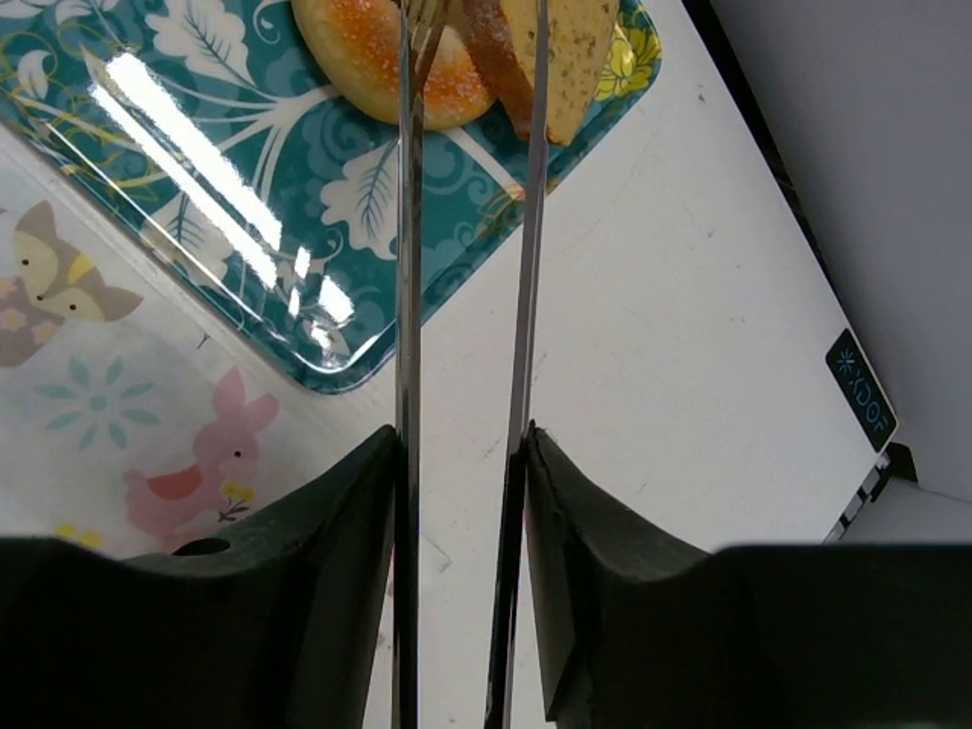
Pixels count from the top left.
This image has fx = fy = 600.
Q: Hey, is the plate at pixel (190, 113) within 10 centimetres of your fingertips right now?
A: Nope
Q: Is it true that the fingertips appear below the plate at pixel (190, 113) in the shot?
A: Yep
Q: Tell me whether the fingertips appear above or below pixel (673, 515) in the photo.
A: Above
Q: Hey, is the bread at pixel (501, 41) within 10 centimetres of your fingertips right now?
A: Nope
